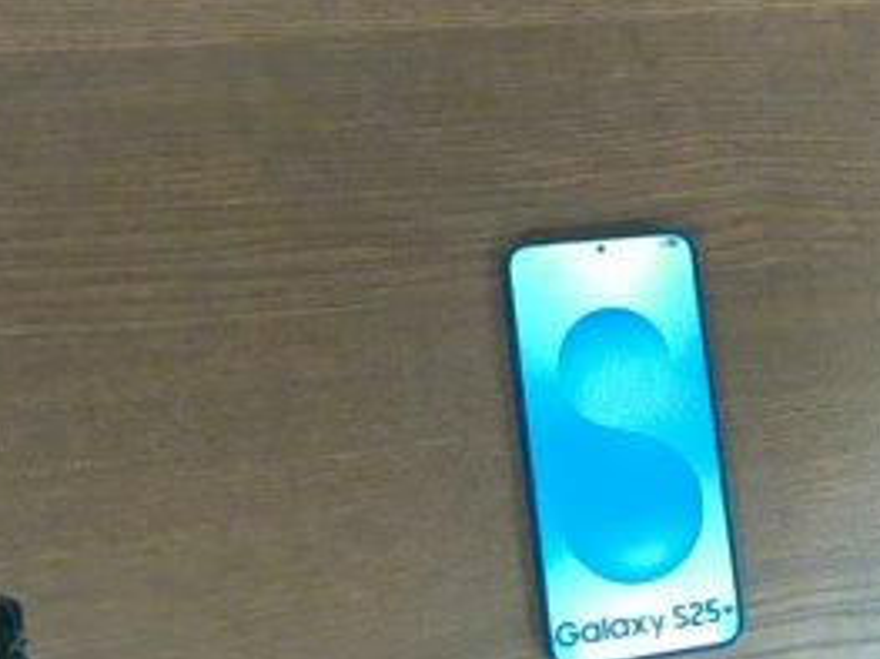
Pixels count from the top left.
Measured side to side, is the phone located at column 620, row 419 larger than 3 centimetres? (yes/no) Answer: yes
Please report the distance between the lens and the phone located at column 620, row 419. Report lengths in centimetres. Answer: around 40.9 centimetres
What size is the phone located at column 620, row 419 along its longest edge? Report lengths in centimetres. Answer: around 15.7 centimetres
